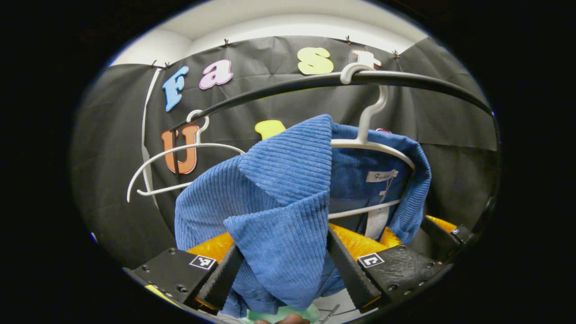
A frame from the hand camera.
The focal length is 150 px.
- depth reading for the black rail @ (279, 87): 0.146 m
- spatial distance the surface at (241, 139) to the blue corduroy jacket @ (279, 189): 0.585 m
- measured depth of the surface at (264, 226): 0.095 m
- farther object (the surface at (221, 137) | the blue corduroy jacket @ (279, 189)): the surface at (221, 137)
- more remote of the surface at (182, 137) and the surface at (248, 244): the surface at (182, 137)
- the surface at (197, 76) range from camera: 0.542 m
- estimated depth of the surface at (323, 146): 0.105 m
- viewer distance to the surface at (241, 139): 0.624 m
